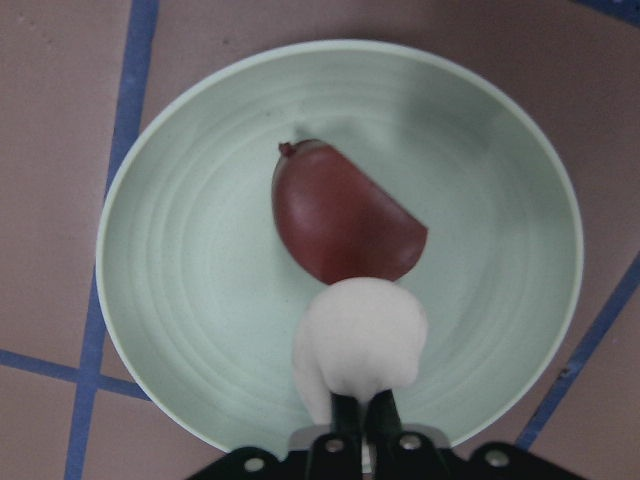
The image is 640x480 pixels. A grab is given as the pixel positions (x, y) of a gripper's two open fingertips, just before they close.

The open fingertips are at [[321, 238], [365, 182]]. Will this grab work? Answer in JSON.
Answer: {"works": false, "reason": "too_narrow"}

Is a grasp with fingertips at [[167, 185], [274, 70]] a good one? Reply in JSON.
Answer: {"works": false, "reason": "misses"}

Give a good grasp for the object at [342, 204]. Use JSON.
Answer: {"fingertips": [[286, 257], [389, 149]]}

